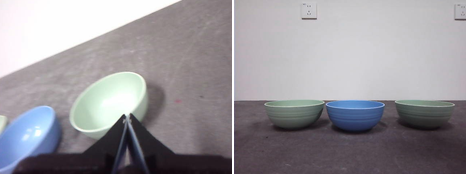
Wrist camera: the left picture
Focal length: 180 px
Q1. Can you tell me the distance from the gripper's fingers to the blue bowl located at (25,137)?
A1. about 0.340 meters

